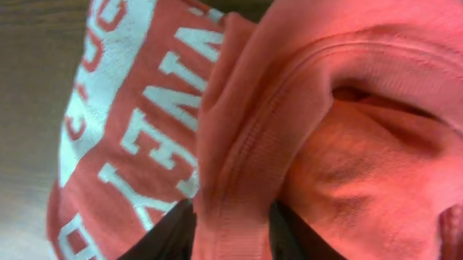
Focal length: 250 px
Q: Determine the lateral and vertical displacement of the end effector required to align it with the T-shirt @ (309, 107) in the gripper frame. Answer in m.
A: right by 0.026 m, up by 0.040 m
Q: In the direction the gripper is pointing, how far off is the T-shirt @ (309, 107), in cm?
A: about 0.6 cm
